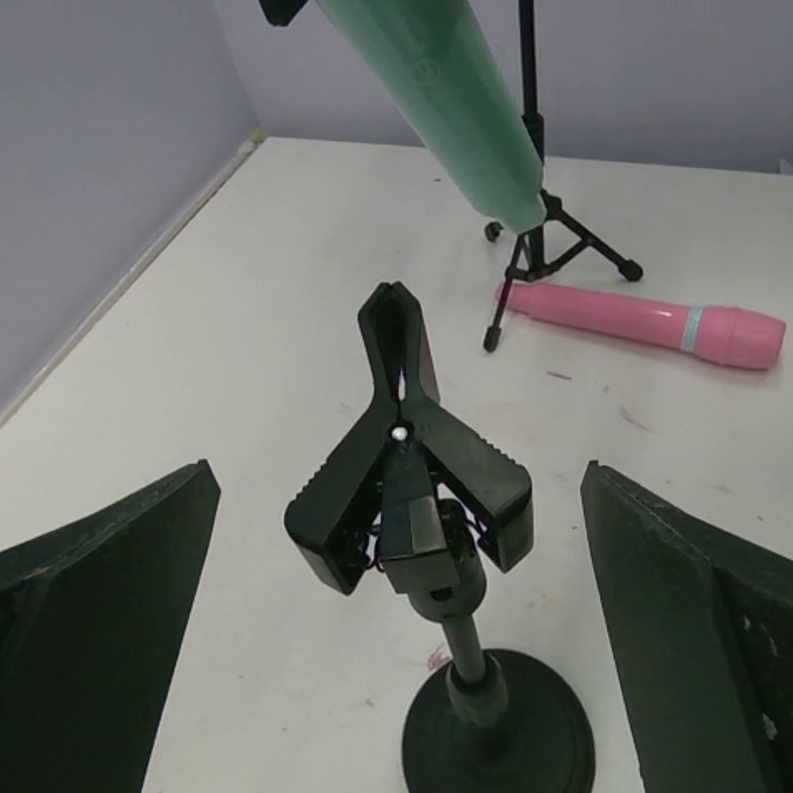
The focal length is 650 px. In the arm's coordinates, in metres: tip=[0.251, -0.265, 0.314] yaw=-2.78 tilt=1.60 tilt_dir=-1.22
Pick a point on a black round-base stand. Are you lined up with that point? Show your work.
Black round-base stand: at (541, 750)
Spot straight below the gripper: (397, 483)
Error right in the picture ≈ 0.020 m
Error up in the picture ≈ 0.008 m, ignoring height (the point only appears below the landing spot because of the viewpoint)
Picture right, in the arm's axes = (cos(yaw), sin(yaw)) = (cos(-2.78), sin(-2.78)) = (-0.935, -0.354)
Picture up, in the arm's axes = (-sin(yaw), cos(yaw)) = (0.354, -0.935)
Move = error right × picture right + error up × picture up = 0.020 × (-0.935, -0.354) + 0.008 × (0.354, -0.935) = (-0.016, -0.015) m
New position = tip + move = (0.251, -0.265) + (-0.016, -0.015) = (0.235, -0.280) m
Distance to move = √((-0.016)² + (-0.015)²) = 0.022 m
Lined up (within 0.02 m)? 0.022 ≥ 0.02, so no
